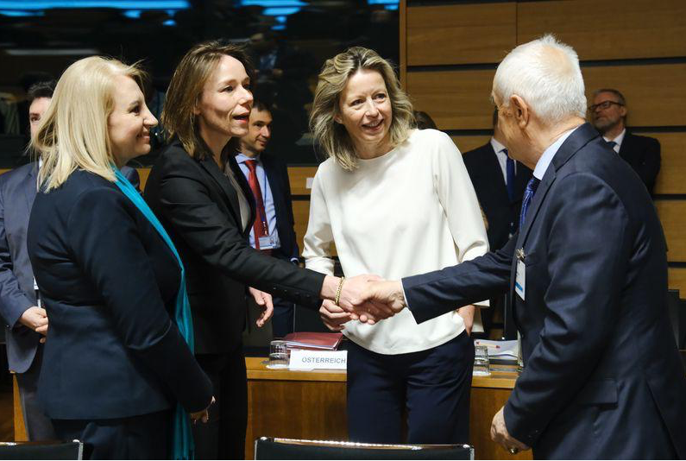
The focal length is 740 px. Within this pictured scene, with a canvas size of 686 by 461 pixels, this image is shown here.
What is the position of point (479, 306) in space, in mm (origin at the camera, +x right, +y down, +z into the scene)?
(421, 233, 2295)

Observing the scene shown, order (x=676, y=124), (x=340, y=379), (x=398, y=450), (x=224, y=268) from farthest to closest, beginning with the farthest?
(x=676, y=124) → (x=340, y=379) → (x=224, y=268) → (x=398, y=450)

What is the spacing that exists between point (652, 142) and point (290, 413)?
144 inches

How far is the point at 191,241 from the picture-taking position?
81.0 inches

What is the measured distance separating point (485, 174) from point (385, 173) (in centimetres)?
281

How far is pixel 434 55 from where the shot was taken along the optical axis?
5.55 m

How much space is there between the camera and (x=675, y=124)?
5.28 meters

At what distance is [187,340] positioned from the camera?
72.2 inches

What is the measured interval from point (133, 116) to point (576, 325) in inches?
44.1

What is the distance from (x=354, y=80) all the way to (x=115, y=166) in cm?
82

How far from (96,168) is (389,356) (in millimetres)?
985

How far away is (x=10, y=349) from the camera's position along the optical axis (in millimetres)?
2549

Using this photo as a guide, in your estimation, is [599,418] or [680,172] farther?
[680,172]

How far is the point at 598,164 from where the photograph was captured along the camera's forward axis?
1.51 metres

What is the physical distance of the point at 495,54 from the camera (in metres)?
5.45

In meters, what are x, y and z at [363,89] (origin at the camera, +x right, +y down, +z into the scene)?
(0.06, -0.43, 2.27)

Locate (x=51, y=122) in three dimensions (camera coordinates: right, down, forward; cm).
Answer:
(-69, -26, 176)

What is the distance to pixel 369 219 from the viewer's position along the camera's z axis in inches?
87.4

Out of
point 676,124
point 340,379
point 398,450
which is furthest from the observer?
point 676,124

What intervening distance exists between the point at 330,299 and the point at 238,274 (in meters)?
0.31

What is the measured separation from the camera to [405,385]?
221 centimetres

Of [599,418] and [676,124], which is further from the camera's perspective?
[676,124]
